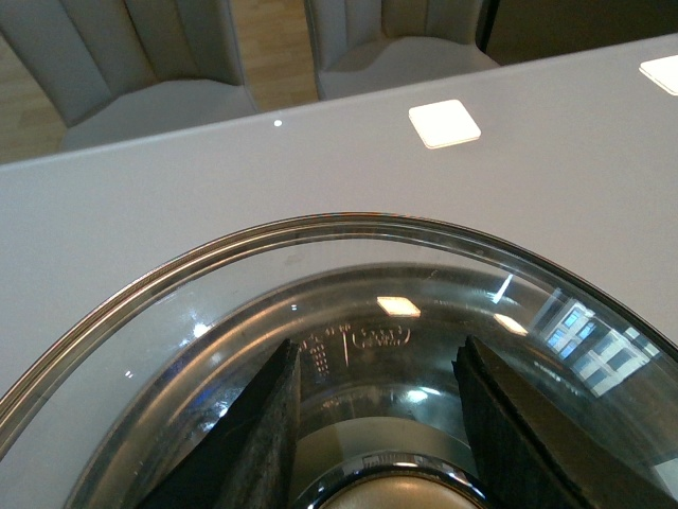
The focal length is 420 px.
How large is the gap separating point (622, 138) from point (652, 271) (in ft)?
0.570

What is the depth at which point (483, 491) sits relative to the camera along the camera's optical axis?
0.260ft

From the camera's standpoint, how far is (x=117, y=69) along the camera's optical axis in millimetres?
1044

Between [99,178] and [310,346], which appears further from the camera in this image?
[99,178]

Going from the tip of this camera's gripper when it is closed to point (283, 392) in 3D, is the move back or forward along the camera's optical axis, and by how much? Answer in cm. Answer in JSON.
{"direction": "back", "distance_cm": 2.2}

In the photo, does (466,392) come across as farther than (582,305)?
No

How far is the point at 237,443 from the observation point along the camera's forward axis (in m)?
0.067

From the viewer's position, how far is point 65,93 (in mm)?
975

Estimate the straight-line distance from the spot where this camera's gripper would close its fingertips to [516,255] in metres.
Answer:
0.105

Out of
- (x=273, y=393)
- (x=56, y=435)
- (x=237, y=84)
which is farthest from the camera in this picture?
(x=237, y=84)

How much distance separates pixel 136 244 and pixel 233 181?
4.45 inches

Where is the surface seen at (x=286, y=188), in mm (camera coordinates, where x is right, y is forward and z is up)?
(-52, 427, 74)

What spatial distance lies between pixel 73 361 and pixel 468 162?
1.272 ft

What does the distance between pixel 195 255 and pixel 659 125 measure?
1.682 ft

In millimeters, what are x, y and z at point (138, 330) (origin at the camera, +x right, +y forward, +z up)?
(-80, 169, -27)

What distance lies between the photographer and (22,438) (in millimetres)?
136

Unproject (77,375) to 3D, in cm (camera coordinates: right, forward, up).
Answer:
(-9.6, 15.5, -4.2)

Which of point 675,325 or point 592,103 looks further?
point 592,103

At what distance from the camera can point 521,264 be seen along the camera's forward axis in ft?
0.586

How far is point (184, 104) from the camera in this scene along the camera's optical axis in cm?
102.8

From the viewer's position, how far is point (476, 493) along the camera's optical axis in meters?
0.077

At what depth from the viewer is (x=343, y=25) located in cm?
105.3

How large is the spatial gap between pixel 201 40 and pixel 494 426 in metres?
1.138

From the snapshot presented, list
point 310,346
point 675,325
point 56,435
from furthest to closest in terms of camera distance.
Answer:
point 675,325, point 310,346, point 56,435

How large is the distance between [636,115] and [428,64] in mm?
707

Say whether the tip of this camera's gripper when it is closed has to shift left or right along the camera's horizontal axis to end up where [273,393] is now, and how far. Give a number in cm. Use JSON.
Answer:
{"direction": "left", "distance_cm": 2.1}

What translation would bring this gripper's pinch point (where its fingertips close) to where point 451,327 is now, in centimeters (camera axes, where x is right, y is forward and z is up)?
(4.0, 8.2, -0.7)
